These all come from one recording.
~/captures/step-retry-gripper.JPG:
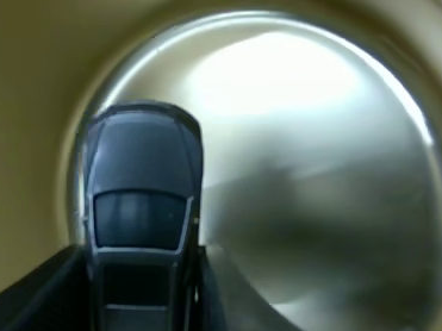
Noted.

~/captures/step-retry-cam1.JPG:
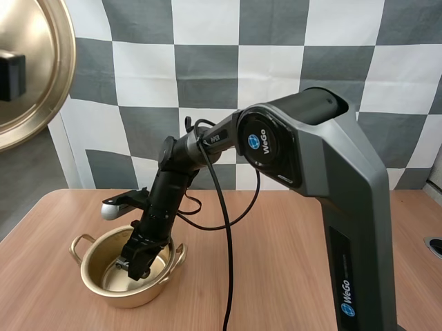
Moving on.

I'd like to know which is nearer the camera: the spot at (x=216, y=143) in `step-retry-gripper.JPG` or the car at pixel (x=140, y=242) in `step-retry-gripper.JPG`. the car at pixel (x=140, y=242) in `step-retry-gripper.JPG`
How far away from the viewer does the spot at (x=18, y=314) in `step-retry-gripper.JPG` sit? about 7.6 cm
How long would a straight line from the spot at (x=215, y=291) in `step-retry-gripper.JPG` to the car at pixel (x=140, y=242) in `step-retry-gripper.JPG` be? about 1.9 cm
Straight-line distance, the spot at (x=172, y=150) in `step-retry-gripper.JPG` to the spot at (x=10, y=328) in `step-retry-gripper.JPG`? about 4.5 cm
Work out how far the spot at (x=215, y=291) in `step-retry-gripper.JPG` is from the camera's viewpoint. about 9.1 cm
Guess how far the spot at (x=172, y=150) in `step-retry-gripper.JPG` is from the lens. about 9.8 cm
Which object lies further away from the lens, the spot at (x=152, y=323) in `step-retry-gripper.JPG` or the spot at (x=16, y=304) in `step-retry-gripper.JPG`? the spot at (x=152, y=323) in `step-retry-gripper.JPG`
